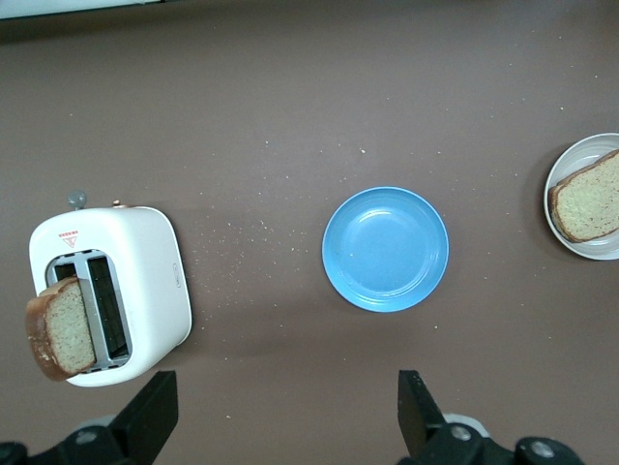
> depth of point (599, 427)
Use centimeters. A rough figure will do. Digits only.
62
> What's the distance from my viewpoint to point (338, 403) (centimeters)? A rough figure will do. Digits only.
63
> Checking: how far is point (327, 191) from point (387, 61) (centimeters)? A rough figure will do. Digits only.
23
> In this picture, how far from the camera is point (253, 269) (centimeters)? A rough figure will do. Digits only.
62
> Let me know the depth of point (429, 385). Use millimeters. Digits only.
625
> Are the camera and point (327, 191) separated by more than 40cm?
Yes.
